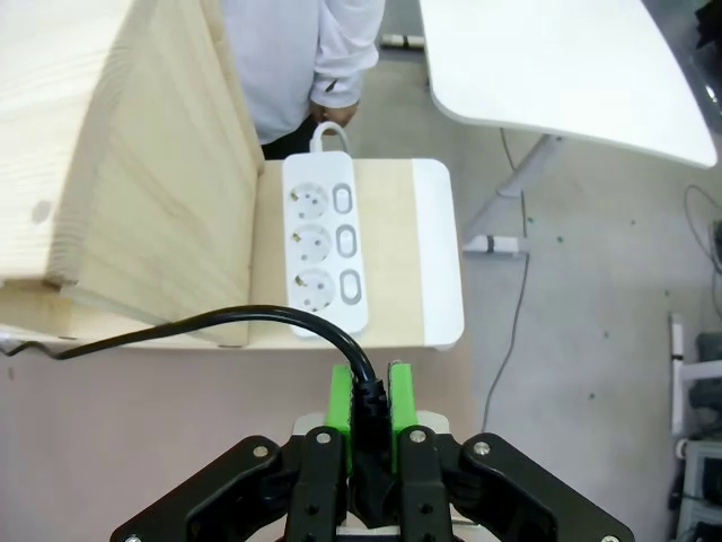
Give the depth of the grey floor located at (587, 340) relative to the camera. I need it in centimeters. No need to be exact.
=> 135 cm
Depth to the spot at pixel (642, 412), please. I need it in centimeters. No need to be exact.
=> 129 cm
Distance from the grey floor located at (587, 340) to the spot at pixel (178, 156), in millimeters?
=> 1510 mm
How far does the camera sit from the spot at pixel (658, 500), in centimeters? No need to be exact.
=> 120 cm
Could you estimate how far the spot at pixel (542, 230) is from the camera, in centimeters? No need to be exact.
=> 144 cm
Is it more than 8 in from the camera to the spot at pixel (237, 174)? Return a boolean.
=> true
